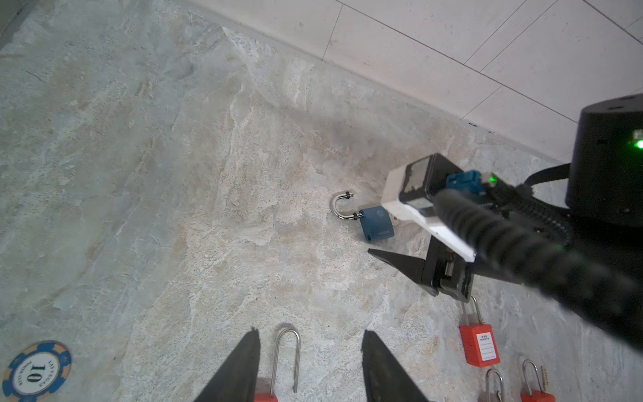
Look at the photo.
Is the pixel column number of the padlock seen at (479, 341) higher than that of the image's centre column?
Answer: yes
Sweeping the padlock away from the shackle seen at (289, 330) means moving it which way in the image, left or right?
Answer: right
